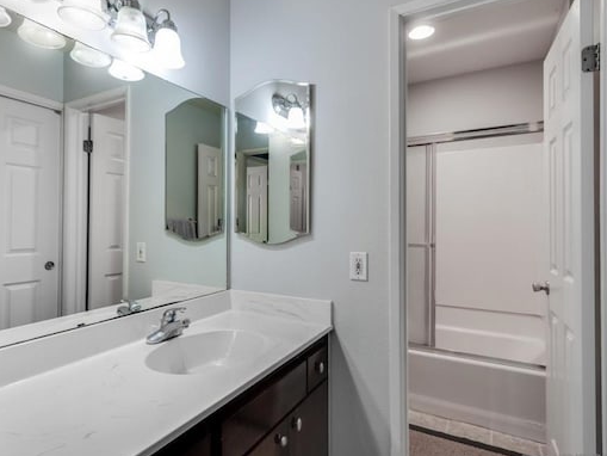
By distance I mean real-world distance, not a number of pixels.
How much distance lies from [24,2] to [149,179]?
2.16 ft

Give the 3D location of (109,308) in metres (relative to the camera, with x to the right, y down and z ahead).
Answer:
(-0.70, 0.29, 1.18)

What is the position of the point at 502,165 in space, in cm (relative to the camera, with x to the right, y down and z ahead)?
(158, -50, 279)

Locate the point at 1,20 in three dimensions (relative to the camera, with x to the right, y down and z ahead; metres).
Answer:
(-0.84, -0.57, 0.87)

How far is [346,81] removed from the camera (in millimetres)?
1459

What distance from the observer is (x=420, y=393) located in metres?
2.34

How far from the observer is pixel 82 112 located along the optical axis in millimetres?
1077

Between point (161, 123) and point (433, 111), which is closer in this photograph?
point (161, 123)

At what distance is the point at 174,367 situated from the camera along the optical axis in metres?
1.24

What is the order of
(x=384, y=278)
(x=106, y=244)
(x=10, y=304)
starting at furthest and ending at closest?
(x=384, y=278)
(x=106, y=244)
(x=10, y=304)

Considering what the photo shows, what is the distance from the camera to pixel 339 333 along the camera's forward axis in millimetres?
1505

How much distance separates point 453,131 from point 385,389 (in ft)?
7.29

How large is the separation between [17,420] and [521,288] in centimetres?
314

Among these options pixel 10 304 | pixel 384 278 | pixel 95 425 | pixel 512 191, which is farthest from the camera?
pixel 512 191

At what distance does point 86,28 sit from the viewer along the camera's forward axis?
106 centimetres

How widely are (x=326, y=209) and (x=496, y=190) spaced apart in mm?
1972

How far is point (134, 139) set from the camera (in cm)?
128

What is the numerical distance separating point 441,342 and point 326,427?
1.89 m

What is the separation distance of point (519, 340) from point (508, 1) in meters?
2.51

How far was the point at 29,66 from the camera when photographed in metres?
0.94

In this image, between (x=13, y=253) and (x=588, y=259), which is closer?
(x=13, y=253)

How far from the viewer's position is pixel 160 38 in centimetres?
128
